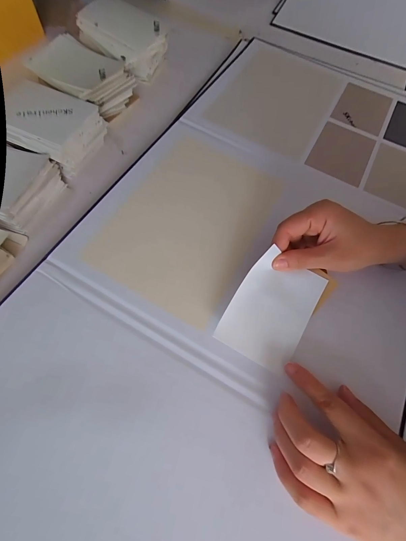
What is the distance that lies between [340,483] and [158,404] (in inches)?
13.62

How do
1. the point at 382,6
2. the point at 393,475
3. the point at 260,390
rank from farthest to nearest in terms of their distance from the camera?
1. the point at 382,6
2. the point at 260,390
3. the point at 393,475

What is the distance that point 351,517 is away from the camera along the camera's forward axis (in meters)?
0.19

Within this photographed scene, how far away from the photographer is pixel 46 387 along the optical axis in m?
0.41

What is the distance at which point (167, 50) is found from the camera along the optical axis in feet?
1.50

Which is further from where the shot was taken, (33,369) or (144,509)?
(33,369)

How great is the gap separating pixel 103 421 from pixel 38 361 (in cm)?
14.2

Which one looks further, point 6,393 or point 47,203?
point 6,393

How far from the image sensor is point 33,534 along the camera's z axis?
0.944 feet

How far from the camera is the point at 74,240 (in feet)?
0.95

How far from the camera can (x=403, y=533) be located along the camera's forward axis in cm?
17.6

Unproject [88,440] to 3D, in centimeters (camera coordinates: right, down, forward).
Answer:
(-17.4, 25.9, 39.5)

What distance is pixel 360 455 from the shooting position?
0.615ft

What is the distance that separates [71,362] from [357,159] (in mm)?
598

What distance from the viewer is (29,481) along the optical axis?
12.81 inches

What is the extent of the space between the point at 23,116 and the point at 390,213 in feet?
1.57

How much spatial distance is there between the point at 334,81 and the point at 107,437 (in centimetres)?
71.3

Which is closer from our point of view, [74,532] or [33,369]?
[74,532]

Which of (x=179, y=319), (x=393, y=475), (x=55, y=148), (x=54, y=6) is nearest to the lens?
(x=393, y=475)

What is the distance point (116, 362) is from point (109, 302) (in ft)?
0.86

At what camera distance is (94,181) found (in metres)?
0.36

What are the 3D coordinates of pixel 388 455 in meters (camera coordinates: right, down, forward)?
(0.133, 0.132, 0.186)

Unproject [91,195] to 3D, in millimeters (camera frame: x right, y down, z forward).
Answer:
(-146, -99, 340)
